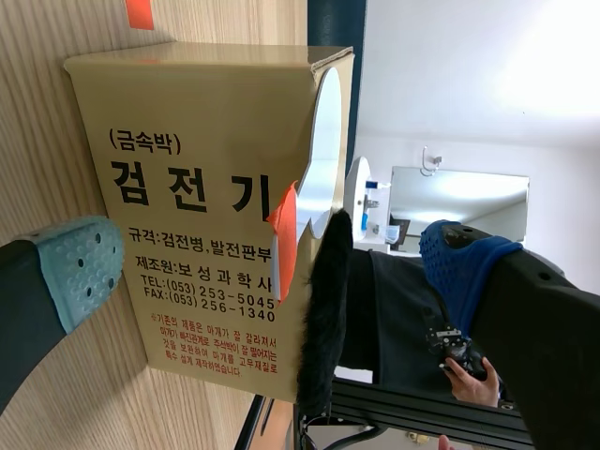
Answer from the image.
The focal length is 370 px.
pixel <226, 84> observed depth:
13.1 centimeters
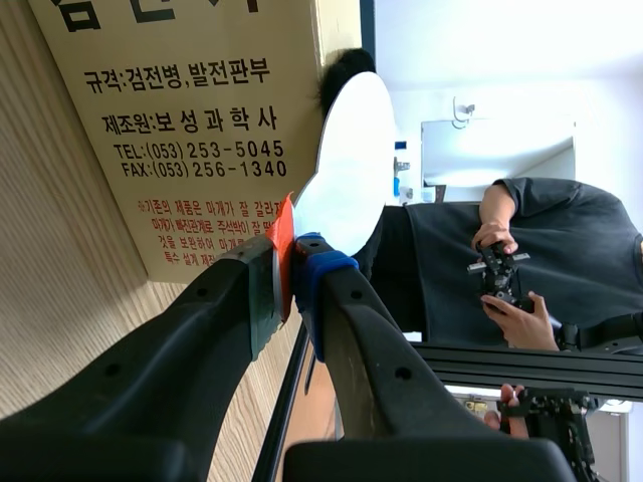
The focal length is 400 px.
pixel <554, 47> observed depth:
196.9 centimeters
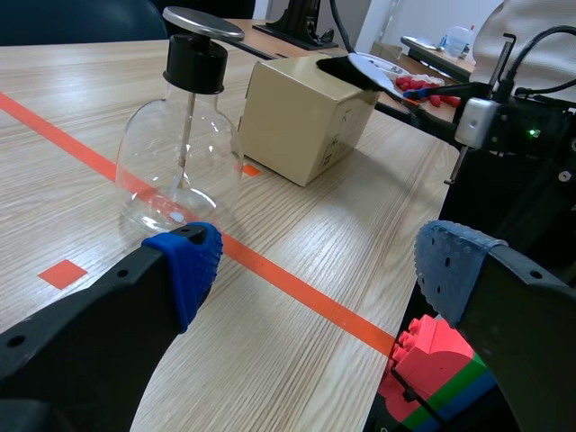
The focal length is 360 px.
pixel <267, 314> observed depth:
25.0 centimeters
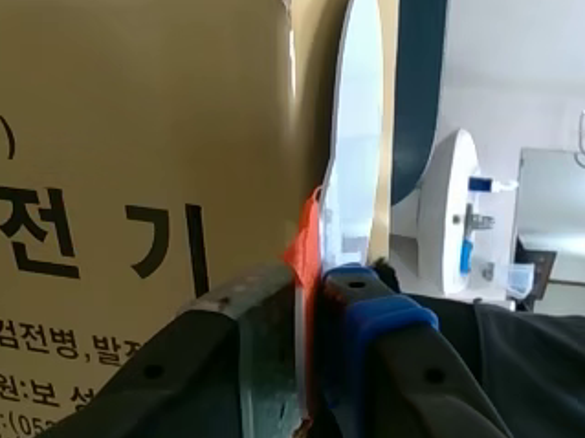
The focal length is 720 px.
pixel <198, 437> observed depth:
8.7 centimeters
